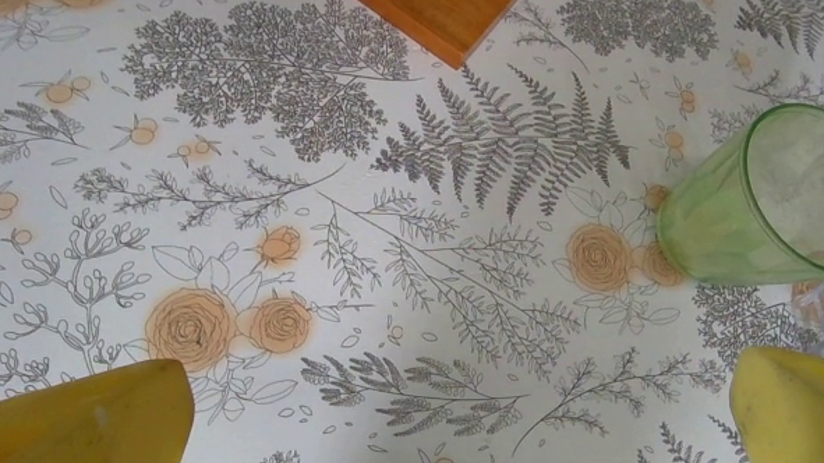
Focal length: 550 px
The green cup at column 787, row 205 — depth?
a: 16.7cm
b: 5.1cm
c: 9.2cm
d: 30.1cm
d
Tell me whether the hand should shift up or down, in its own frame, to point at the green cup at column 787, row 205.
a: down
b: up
a
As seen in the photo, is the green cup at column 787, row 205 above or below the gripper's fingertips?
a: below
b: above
b
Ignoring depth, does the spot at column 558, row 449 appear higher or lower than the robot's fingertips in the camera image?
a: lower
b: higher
a
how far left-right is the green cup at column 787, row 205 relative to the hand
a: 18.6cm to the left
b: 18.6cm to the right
b
